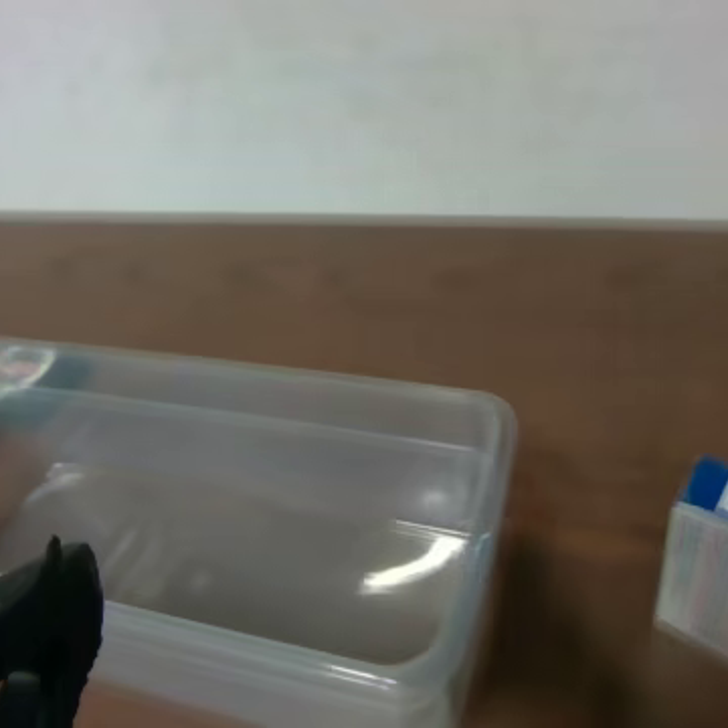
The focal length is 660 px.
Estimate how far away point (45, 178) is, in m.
0.687
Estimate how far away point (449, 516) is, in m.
0.346
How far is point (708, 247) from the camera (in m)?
0.530
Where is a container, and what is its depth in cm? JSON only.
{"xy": [278, 496], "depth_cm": 37.4}
